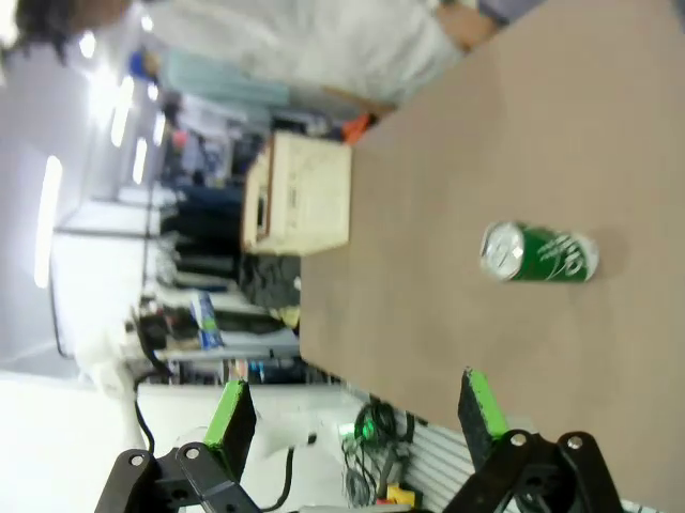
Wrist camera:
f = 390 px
Question: distance the spot at <110, 232> and the spot at <19, 387>
Measure in feet. Answer in JSON.
Answer: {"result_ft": 3.5}

Question: Identify whichever of the spot at <39, 183> and the spot at <91, 127> lies farther from the camera. Answer in JSON.
Answer: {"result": "spot at <91, 127>"}

Question: Taking 3.4 feet as the threshold, is the spot at <225, 266> beyond it from the camera? Answer in JSON.
Answer: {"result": true}

Question: Please estimate how far the spot at <39, 183> lies from the spot at <91, 127>. Measure in feet. Answer in JSON.
Answer: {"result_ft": 2.3}

Question: Judge whether the spot at <19, 387> lies more than 2 feet away from the camera. Answer in JSON.
Answer: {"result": true}

Question: Is the distance from the camera to the spot at <330, 398> smaller than the distance from the camera to the spot at <460, 271>? Answer in JSON.
Answer: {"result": false}

Question: From the viewpoint of this shot, is the spot at <110, 232> under 9 feet away? Answer in JSON.
Answer: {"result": true}

